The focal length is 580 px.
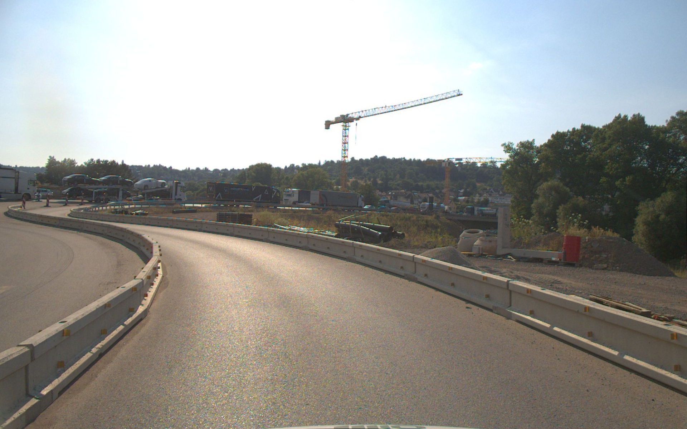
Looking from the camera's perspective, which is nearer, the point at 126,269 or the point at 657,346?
the point at 657,346

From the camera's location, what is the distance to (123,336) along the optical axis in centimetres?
674

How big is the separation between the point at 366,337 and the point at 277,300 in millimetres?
2970

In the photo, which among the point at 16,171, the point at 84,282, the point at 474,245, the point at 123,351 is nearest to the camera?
the point at 123,351

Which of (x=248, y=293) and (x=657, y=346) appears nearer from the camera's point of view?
(x=657, y=346)

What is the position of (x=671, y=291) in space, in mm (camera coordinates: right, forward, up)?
(6819, 12229, -1624)

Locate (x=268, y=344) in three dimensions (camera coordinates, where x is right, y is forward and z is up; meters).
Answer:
(-0.92, 6.59, -1.45)

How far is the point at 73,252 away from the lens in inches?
761

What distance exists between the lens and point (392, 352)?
20.7 feet

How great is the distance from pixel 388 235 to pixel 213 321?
2482cm

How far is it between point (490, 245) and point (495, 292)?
1600cm

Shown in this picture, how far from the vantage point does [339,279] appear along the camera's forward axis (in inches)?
487

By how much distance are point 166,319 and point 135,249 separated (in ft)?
44.2

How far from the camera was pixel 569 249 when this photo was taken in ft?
71.7

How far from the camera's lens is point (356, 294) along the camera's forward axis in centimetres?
1027

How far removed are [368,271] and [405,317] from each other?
18.1 ft

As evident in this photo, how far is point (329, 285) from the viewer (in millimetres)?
11428

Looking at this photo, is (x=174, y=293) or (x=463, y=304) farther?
(x=174, y=293)

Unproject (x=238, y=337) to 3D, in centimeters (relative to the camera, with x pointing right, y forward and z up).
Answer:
(-133, 695, -145)

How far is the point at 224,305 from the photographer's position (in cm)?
919

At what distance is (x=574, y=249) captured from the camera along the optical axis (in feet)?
70.7

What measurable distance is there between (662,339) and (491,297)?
372cm

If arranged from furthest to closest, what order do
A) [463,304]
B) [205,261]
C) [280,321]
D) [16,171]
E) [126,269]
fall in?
[16,171], [205,261], [126,269], [463,304], [280,321]
